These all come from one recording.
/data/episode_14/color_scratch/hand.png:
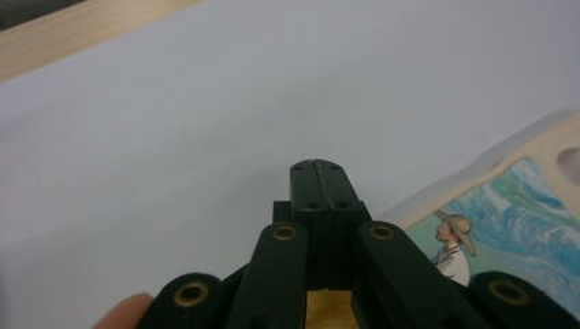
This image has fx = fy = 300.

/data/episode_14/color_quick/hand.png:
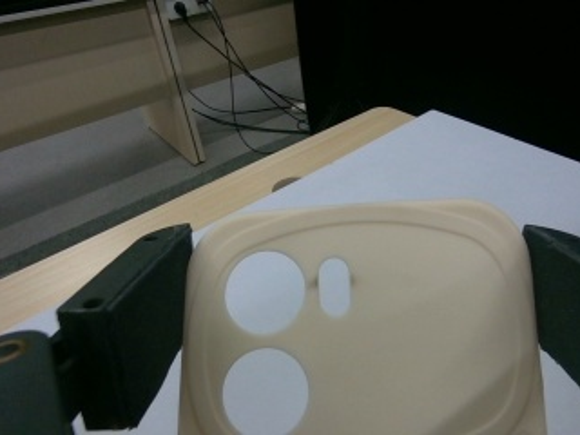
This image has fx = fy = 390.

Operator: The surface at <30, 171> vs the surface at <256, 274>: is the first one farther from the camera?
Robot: Yes.
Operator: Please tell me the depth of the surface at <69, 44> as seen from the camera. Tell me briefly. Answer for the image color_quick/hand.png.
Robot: 1338 millimetres.
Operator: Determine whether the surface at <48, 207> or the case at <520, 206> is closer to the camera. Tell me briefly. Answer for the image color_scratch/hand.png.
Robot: The closer one is the case at <520, 206>.
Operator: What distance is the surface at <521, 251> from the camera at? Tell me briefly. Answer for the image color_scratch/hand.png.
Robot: About 103 millimetres.
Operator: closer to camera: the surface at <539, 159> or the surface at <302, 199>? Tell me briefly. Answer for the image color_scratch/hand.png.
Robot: Pretty sure it's the surface at <302, 199>.
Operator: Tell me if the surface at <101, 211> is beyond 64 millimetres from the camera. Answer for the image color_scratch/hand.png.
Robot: Yes.
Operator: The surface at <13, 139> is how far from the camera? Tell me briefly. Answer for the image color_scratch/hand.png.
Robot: Depth: 157 millimetres.
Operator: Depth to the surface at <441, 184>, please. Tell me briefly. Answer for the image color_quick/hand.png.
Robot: Somewhere near 421 millimetres.
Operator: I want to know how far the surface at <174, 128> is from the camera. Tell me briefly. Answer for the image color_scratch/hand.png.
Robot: Close to 154 millimetres.
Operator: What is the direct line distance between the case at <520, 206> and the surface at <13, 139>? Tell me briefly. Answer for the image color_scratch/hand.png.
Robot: My estimate is 241 millimetres.
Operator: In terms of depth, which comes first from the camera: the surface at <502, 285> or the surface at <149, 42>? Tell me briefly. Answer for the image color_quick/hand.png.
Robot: Pretty sure it's the surface at <502, 285>.
